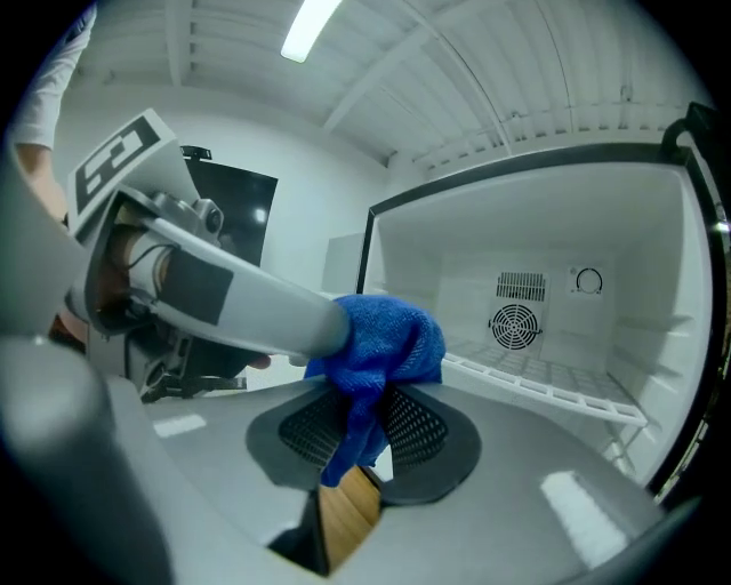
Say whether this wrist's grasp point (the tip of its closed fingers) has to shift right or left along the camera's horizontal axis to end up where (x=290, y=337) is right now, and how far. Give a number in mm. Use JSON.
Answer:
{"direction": "left", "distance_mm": 25}

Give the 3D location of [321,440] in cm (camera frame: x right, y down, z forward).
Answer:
(-2.4, 7.8, 7.1)

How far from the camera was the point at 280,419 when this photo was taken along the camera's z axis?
5.0cm

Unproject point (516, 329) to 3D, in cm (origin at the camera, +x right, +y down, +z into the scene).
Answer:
(25.7, 7.1, 24.1)

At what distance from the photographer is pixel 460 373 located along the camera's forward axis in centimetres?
17.0

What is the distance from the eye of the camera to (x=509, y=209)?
156 millimetres

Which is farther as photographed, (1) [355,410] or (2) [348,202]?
(2) [348,202]

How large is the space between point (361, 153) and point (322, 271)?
5.040 ft

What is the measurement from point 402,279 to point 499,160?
0.231 m

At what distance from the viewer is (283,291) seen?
0.064 meters

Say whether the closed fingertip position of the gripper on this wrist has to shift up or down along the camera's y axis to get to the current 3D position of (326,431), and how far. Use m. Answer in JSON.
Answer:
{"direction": "down", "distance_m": 0.022}

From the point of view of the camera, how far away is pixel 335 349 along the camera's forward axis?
0.310 ft

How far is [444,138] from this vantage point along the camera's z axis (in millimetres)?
1543

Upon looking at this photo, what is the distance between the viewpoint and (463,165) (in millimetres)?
1761

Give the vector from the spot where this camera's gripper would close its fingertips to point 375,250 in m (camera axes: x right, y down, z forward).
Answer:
(0.019, -0.115, 0.172)

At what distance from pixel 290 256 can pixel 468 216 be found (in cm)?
152.3

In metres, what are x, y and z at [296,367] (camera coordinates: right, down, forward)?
(-0.257, 0.282, 0.561)

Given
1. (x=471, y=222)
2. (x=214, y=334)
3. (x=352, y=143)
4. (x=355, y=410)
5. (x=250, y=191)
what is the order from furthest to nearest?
(x=352, y=143) > (x=250, y=191) > (x=471, y=222) > (x=355, y=410) > (x=214, y=334)

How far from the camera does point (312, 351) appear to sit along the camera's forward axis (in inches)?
2.87

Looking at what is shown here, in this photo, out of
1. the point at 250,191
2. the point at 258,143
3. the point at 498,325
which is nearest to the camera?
the point at 498,325

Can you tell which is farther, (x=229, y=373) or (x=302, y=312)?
(x=229, y=373)

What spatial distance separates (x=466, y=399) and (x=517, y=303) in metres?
0.290

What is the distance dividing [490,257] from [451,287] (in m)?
0.105

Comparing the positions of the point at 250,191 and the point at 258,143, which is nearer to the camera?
the point at 250,191

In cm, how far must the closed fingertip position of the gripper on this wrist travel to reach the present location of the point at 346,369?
2.3

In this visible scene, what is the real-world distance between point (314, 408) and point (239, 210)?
123.7 cm

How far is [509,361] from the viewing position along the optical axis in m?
0.247
